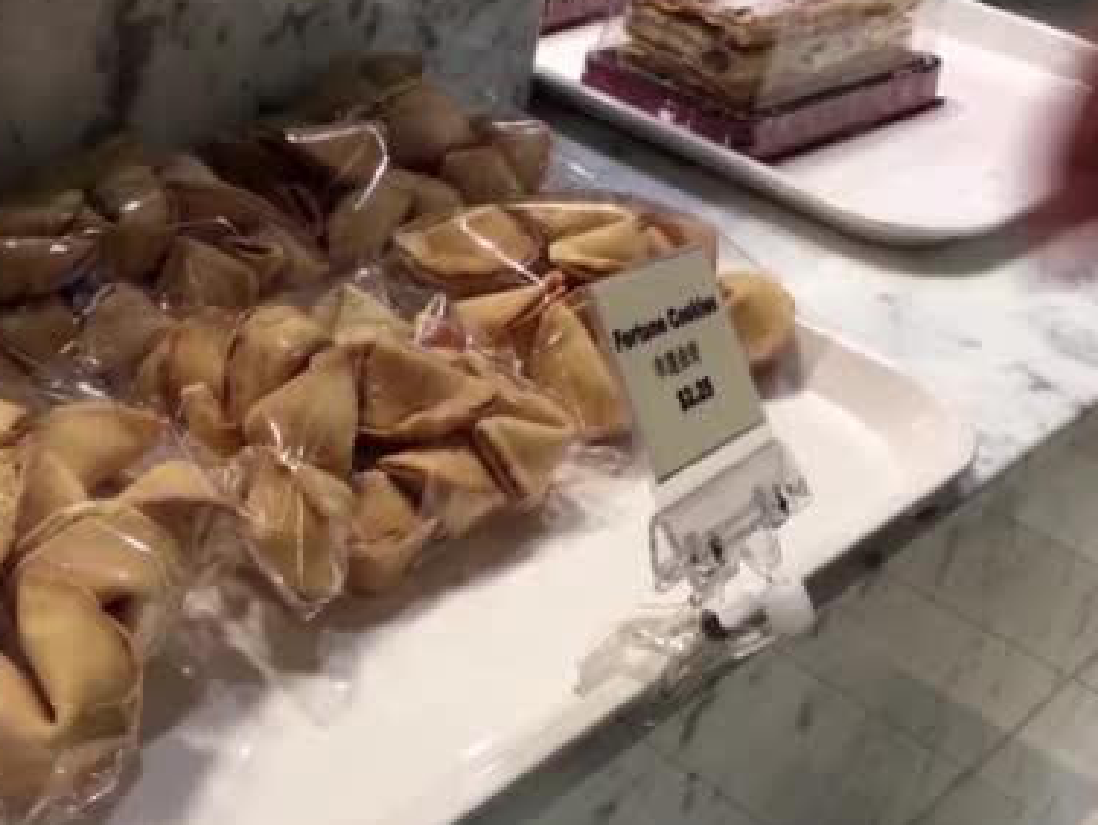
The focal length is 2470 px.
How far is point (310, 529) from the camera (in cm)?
76.0
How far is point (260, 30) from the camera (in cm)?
95.7
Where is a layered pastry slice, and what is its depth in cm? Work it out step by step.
Pixel: (773, 36)
Edges: (618, 48), (913, 27)
Size in the image = √((913 − 618)² + (48 − 27)²) = 296 px
Real size ≈ 13.0 cm
Distance = focal length × real size ÷ size in the image = 2470 × 13.0 ÷ 296 = 108.5 cm
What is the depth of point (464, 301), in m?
0.88
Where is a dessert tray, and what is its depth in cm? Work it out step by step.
Pixel: (910, 153)
Edges: (537, 77), (1055, 129)
Size in the image = √((1055 − 537)² + (129 − 77)²) = 521 px
Real size ≈ 23.1 cm
Distance = focal length × real size ÷ size in the image = 2470 × 23.1 ÷ 521 = 109.5 cm
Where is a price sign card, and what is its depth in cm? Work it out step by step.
Pixel: (677, 360)
Edges: (648, 263), (706, 453)
Size in the image = √((706 − 648)² + (453 − 263)²) = 199 px
Real size ≈ 6.2 cm
Distance = focal length × real size ÷ size in the image = 2470 × 6.2 ÷ 199 = 77.0 cm
